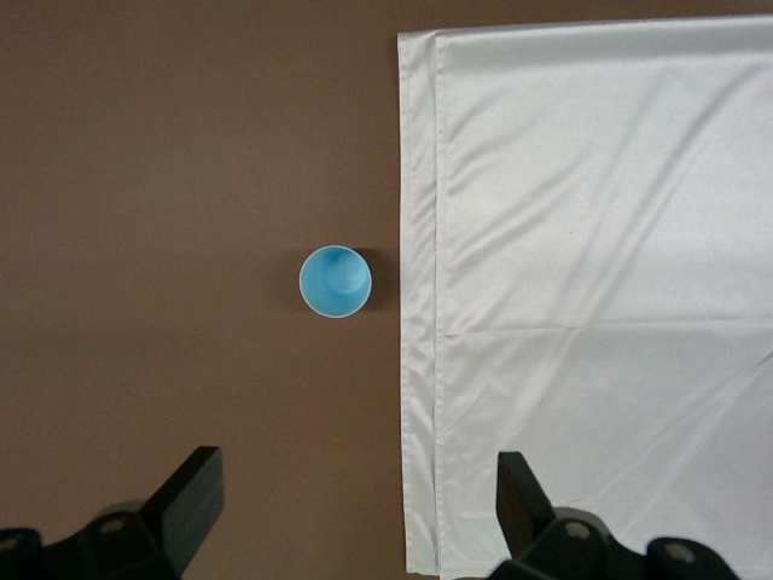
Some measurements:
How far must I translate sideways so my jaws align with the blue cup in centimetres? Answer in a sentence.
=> The lateral move that lines the hand up with the blue cup is 5.6 cm left.
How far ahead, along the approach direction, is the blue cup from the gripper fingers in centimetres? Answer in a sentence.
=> The forward distance from the fingertips along the gripper's pointing direction to the blue cup is 41.4 cm.
